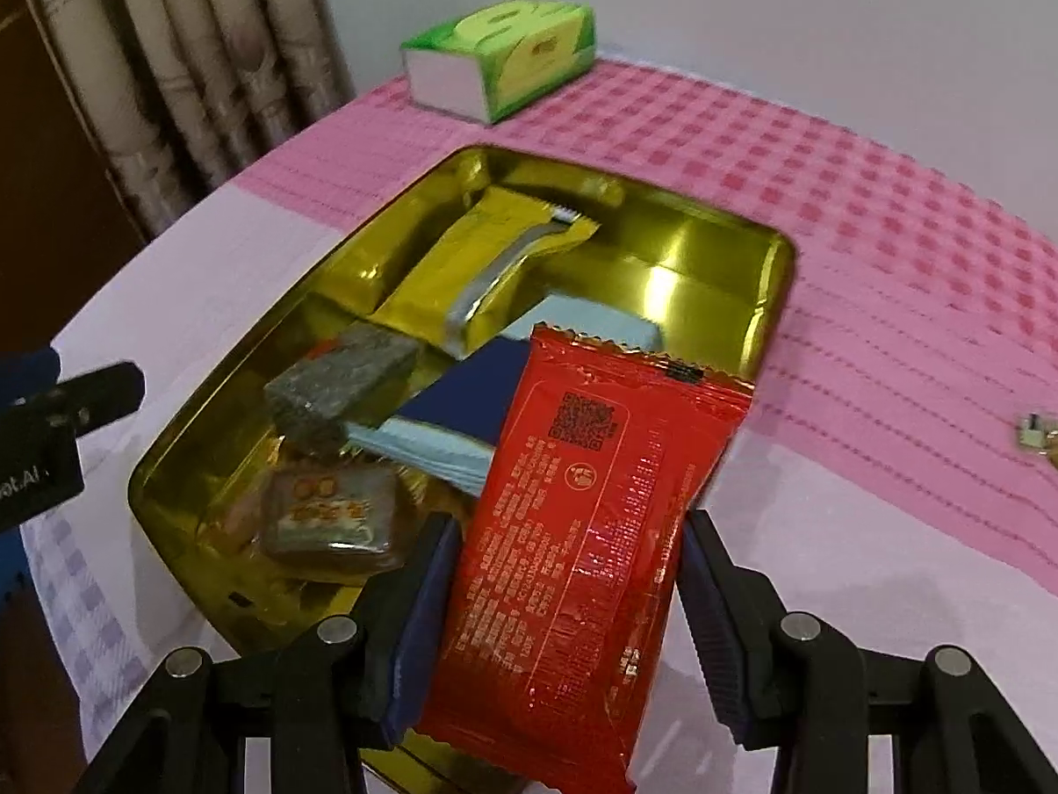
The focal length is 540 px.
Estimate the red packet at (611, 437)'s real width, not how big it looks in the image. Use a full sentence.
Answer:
The width across the red packet at (611, 437) works out to 0.044 m.
